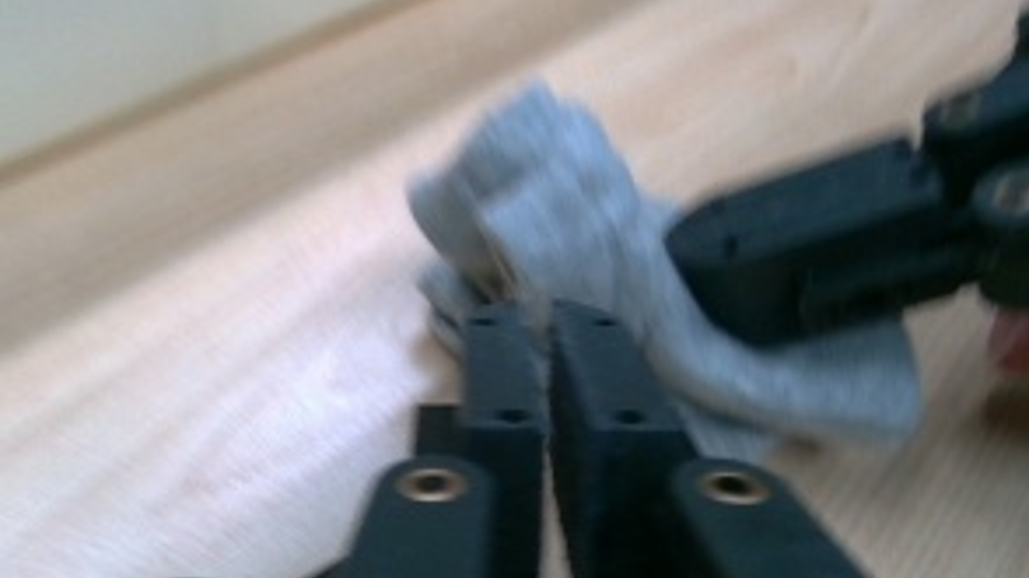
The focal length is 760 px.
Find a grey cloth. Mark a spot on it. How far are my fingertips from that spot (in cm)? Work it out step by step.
Where the fingertips would meet: at (527, 373), depth: about 11.4 cm
Grey cloth: at (540, 225), depth: about 10.6 cm
Ahead = object depth - fingertip depth = 10.6 - 11.4 = -0.8 cm
Right of the fingertips: about 0.1 cm
Down from the fingertips: about -2.1 cm
Straight-line distance = sqrt(ahead^2 + right^2 + down^2) = sqrt((-0.8)^2 + 0.1^2 + (-2.1)^2) = 2.2 cm
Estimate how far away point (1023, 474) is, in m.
0.146
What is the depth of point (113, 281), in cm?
14.9
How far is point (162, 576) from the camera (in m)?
0.117
